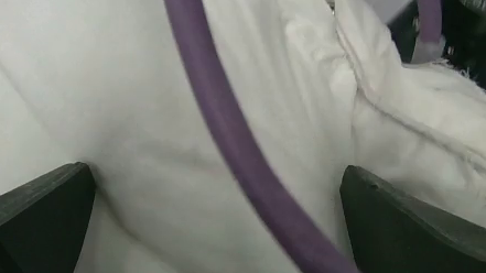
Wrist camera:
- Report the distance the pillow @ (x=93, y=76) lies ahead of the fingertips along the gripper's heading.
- 2.2 cm.
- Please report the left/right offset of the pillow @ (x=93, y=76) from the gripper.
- 4.2 cm left.
